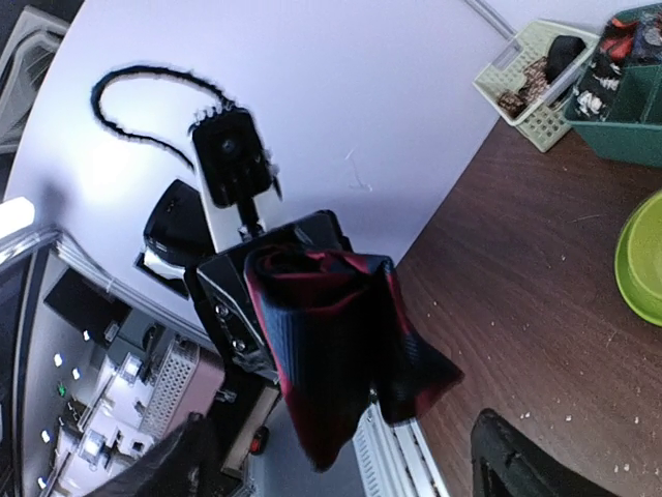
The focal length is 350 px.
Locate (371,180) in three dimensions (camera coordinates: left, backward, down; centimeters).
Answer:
(-7.6, -74.1, -14.0)

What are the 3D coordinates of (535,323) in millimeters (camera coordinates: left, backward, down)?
(-235, -363, 91)

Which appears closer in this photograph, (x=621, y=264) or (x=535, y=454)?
(x=535, y=454)

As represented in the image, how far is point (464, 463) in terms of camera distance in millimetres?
333

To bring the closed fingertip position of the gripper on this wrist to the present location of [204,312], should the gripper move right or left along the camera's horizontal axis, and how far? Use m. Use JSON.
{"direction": "left", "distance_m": 0.079}

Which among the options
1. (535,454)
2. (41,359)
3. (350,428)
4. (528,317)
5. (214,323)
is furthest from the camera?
(41,359)

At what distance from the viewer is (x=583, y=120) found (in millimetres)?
356

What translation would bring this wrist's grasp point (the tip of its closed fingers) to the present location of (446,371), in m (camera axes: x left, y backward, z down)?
(-0.032, -0.008, -0.016)

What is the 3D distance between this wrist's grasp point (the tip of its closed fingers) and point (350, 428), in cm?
1.9

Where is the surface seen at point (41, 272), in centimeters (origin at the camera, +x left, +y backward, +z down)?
(321.3, -288.9, 29.0)

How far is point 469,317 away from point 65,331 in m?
5.679

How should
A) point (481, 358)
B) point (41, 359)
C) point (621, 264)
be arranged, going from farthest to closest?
point (41, 359) > point (481, 358) > point (621, 264)

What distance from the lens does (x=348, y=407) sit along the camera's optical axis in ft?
0.354

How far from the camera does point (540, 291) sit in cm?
38.0

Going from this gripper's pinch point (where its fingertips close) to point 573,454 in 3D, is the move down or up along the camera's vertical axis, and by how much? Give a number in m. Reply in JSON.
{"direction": "down", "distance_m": 0.137}

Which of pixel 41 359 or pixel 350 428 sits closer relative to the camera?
pixel 350 428

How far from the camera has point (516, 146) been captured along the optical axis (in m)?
0.571

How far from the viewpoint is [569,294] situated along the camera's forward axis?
338 millimetres

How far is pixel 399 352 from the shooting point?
0.344 ft

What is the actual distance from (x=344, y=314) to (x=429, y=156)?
0.697 m

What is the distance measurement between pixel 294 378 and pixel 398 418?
3.9 centimetres

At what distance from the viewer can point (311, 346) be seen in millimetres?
100

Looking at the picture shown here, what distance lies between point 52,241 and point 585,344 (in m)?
1.021

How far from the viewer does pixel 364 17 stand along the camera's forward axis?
0.630 m

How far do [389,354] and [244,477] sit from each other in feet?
3.089

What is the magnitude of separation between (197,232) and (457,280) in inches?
16.75

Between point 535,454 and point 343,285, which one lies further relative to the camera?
point 343,285
